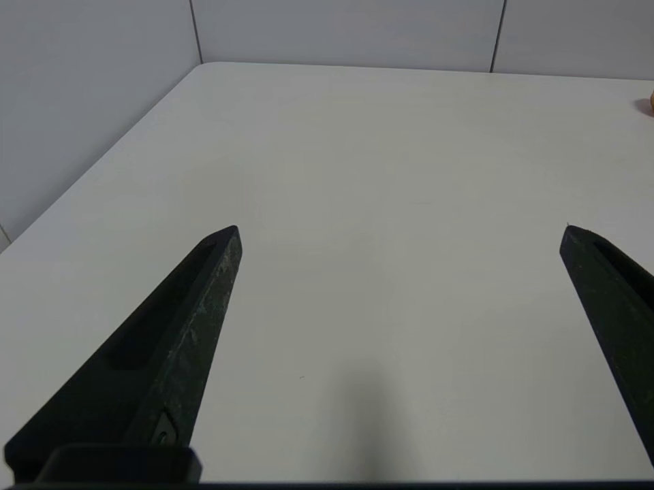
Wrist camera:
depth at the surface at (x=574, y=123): 46.2 cm.
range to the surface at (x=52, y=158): 38.1 cm.
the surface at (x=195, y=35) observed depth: 60.2 cm.
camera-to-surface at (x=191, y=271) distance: 10.4 cm.
